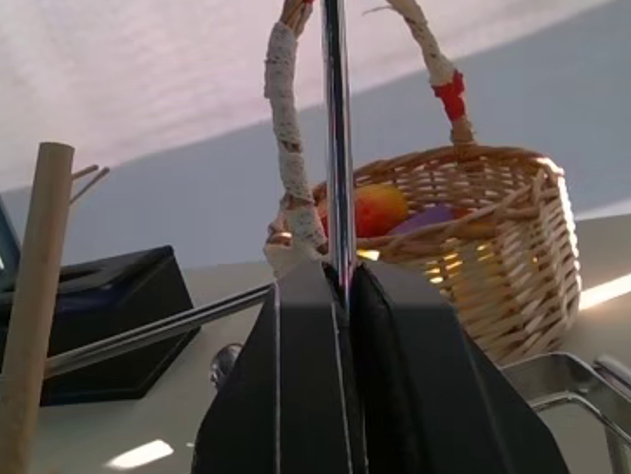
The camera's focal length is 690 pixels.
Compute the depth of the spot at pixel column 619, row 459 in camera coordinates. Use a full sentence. The estimated depth of the spot at pixel column 619, row 459 from the camera is 19.4cm.
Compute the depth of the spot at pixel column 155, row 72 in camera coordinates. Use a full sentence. The estimated depth of the spot at pixel column 155, row 72 from the camera is 94.7cm.
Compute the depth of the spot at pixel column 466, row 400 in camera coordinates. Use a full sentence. The estimated depth of the spot at pixel column 466, row 400 from the camera is 6.8cm.
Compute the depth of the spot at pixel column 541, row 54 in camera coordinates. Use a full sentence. The estimated depth of the spot at pixel column 541, row 54 from the camera is 78.7cm.
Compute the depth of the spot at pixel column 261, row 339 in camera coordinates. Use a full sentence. The estimated depth of the spot at pixel column 261, row 339 from the camera is 7.6cm.
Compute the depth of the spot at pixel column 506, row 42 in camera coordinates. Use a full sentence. The estimated depth of the spot at pixel column 506, row 42 from the camera is 79.4cm.
